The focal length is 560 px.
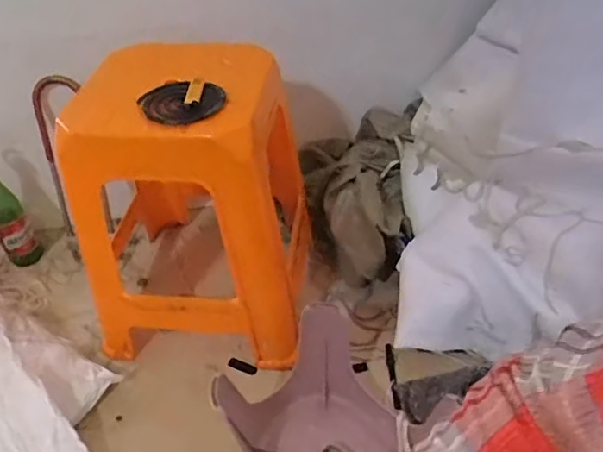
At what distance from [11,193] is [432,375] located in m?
0.982

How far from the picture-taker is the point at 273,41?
1.424 m

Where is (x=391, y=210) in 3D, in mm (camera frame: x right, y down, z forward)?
(189, -32, 1189)

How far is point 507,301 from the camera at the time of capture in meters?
0.965

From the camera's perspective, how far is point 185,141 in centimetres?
76.7

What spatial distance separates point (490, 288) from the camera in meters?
0.978

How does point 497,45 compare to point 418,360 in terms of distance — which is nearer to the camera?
point 418,360

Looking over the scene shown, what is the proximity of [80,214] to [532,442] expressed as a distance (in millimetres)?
747

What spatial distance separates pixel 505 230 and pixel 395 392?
361 millimetres

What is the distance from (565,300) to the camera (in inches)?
35.75

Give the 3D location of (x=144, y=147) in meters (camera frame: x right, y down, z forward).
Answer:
(-0.215, -0.107, 0.770)

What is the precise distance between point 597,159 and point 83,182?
0.813 meters

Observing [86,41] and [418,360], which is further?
[86,41]

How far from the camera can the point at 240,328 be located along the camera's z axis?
0.995 m

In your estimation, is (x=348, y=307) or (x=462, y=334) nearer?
(x=462, y=334)

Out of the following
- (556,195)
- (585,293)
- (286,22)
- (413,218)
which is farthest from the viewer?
(286,22)

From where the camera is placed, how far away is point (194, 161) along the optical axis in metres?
0.789

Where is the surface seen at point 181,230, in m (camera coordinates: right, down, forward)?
(-0.286, 0.011, 1.345)

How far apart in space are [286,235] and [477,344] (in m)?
0.511

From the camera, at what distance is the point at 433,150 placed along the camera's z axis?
4.117ft

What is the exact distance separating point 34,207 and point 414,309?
0.900 m

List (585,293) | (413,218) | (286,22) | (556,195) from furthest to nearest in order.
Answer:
1. (286,22)
2. (413,218)
3. (556,195)
4. (585,293)

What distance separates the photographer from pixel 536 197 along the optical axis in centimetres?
102.9
